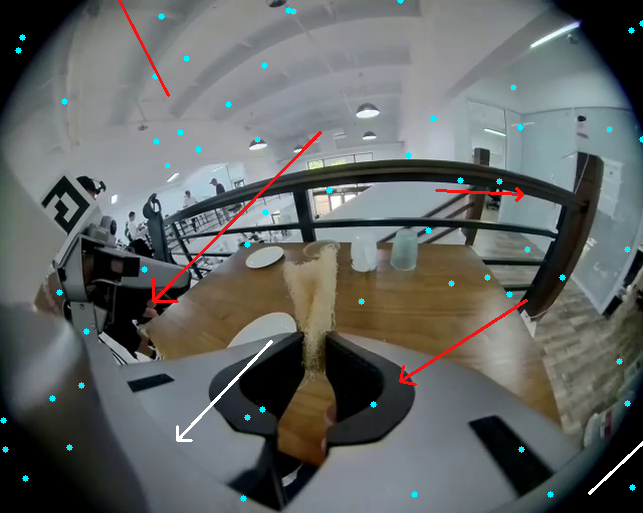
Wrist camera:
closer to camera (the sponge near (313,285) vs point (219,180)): The sponge near (313,285)
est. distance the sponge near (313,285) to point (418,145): 452.5 cm
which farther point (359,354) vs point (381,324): Point (381,324)
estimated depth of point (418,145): 278.6 cm
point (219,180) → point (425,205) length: 480.0 cm
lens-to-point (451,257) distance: 39.2 cm
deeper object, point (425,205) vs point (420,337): Point (425,205)
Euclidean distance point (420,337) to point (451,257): 32.2 cm
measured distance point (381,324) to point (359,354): 24.1 cm
